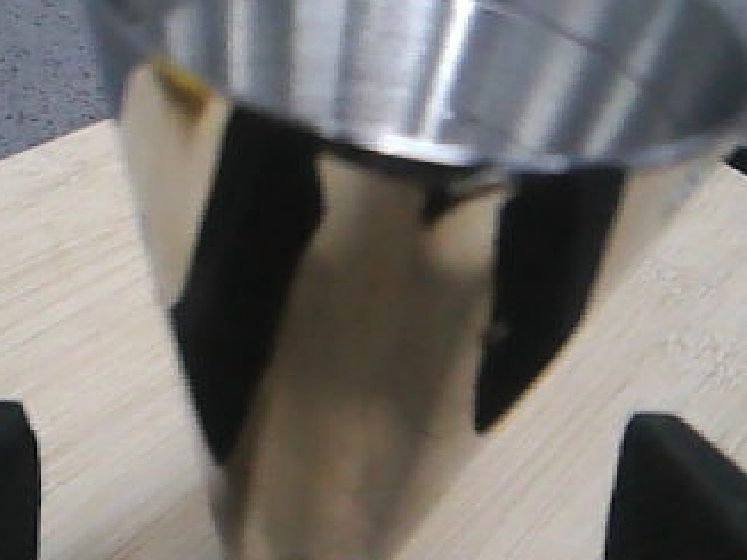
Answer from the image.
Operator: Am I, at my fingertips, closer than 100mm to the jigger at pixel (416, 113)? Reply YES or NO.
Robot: YES
